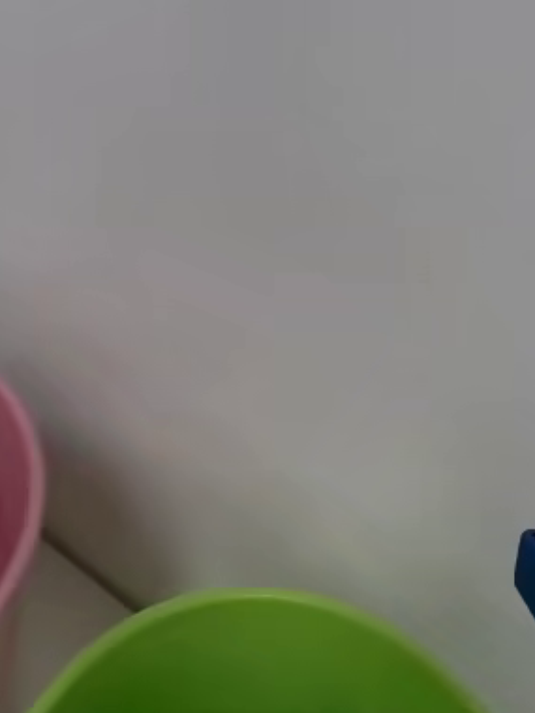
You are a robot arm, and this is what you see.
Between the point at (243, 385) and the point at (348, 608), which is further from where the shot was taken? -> The point at (243, 385)
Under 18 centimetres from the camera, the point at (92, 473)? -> No
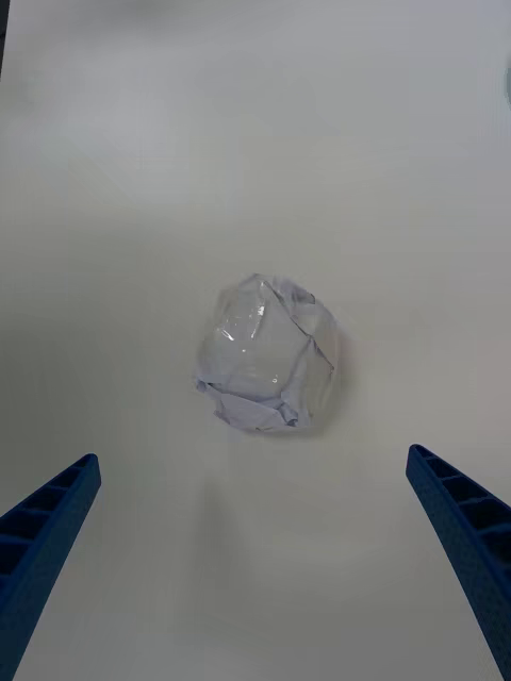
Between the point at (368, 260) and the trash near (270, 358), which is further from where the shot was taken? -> The point at (368, 260)
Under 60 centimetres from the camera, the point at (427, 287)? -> Yes
